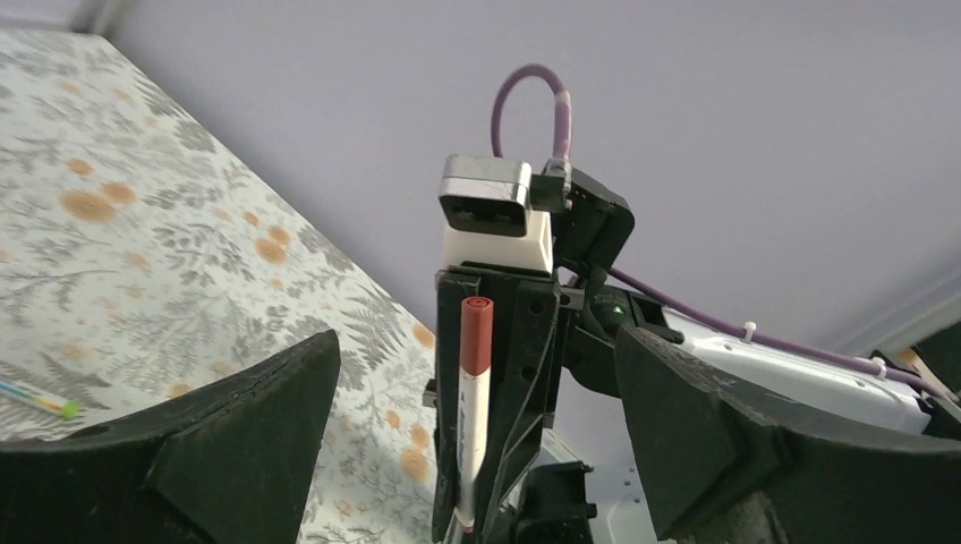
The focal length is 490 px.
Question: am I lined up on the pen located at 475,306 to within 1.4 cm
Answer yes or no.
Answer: No.

